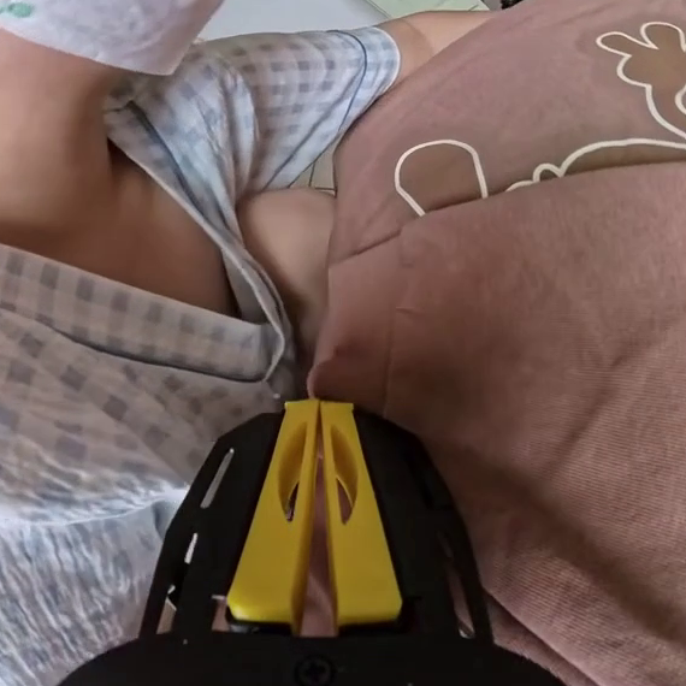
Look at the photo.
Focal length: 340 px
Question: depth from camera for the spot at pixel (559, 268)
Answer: Approximately 15 centimeters.

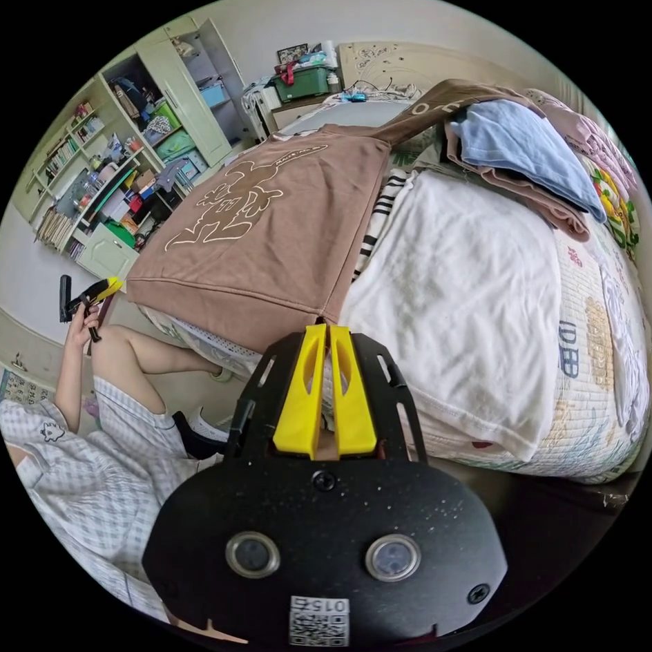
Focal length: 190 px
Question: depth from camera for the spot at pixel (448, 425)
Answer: Approximately 18 centimeters.

